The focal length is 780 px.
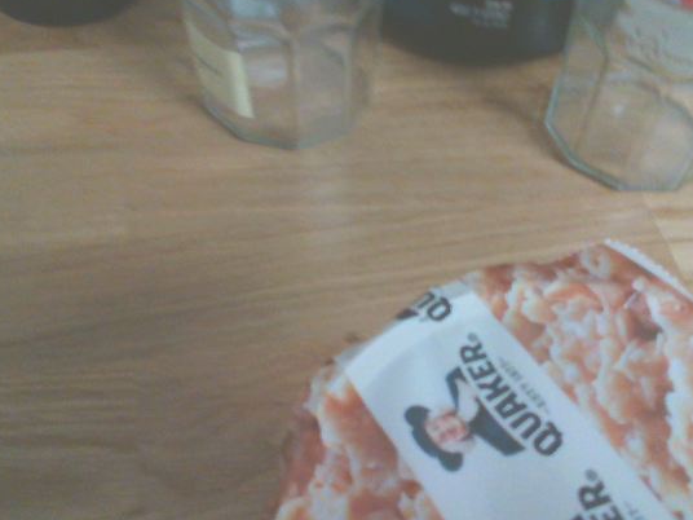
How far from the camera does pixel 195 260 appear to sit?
25.8 cm

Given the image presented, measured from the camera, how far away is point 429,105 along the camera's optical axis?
304mm

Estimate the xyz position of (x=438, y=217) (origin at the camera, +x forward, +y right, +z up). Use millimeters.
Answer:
(272, 32, 15)

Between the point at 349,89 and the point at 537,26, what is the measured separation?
7.8 centimetres

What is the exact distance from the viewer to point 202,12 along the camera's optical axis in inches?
9.86

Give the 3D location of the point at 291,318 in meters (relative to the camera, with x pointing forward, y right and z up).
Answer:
(0.247, -0.017, -0.018)

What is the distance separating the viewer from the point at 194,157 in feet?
0.93

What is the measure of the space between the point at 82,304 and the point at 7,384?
0.03 metres

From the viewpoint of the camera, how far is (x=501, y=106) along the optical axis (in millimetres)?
305

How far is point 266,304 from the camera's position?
0.25m

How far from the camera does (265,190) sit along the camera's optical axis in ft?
0.91

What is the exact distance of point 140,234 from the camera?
10.37 inches

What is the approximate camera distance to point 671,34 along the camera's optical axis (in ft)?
0.74

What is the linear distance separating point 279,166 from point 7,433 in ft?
0.41

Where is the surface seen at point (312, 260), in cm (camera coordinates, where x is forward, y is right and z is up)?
(26.0, -1.1, 0.0)

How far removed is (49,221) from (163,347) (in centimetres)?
6.4

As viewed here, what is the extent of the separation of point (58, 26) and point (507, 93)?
0.601 feet
